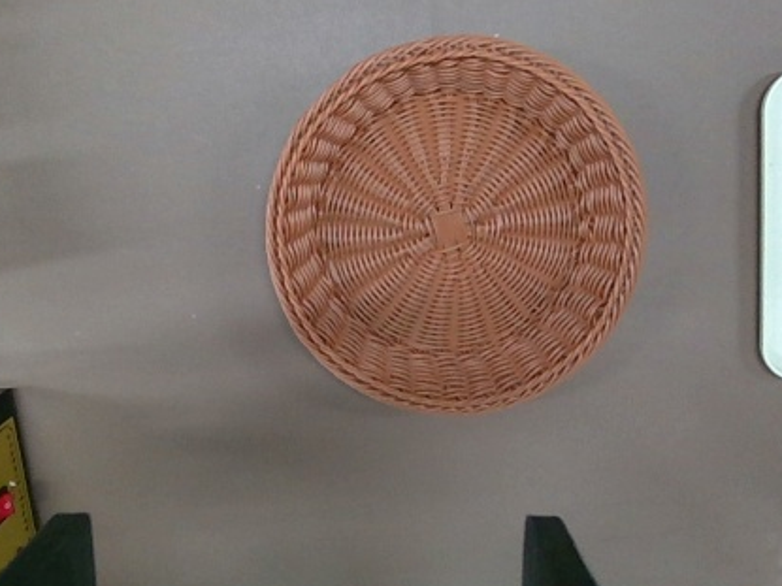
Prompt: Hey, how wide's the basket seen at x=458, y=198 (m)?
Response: 0.286

